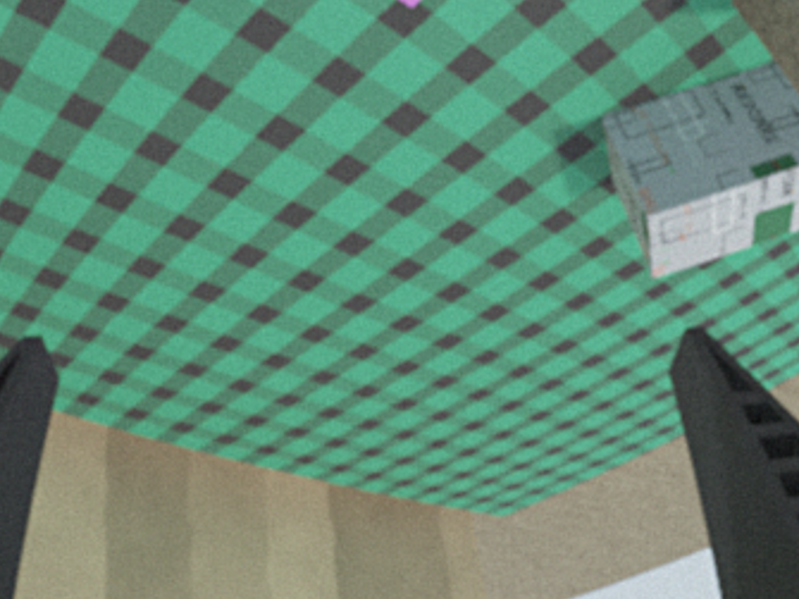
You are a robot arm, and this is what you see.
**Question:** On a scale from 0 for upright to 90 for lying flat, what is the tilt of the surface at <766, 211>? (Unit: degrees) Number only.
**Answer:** 90

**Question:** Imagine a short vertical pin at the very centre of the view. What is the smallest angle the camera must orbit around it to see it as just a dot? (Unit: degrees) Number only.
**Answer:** 56

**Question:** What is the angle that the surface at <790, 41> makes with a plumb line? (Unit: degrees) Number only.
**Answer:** 0

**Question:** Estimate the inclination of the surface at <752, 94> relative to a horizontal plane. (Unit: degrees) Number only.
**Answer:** 90

